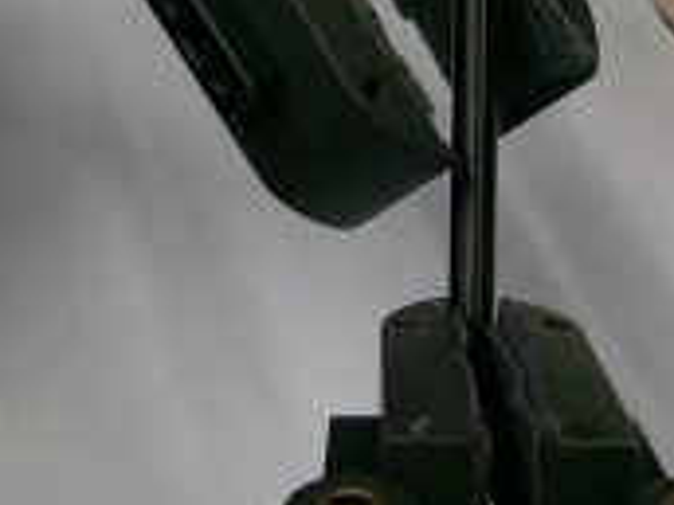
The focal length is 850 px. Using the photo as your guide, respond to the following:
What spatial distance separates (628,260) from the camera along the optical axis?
0.797ft

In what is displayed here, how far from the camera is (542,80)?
122 millimetres

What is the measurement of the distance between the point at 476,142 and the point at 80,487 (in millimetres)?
173

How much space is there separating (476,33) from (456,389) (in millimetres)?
44

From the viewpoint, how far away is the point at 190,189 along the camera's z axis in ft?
0.902

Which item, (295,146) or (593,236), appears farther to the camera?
(593,236)

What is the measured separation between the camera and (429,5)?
0.135 metres

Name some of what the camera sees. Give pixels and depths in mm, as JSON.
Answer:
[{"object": "dark handle", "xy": [468, 127], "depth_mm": 96}]

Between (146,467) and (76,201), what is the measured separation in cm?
9.4

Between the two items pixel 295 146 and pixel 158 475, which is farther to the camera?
pixel 158 475

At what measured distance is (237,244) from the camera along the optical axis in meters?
0.262

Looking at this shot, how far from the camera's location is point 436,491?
0.228ft

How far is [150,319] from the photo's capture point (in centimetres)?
25.2

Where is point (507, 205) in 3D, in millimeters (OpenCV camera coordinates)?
(52, -14, 258)

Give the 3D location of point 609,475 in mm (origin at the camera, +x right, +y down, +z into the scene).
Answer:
(22, 18, 67)

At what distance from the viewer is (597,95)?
0.277 m

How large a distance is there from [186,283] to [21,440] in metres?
0.063
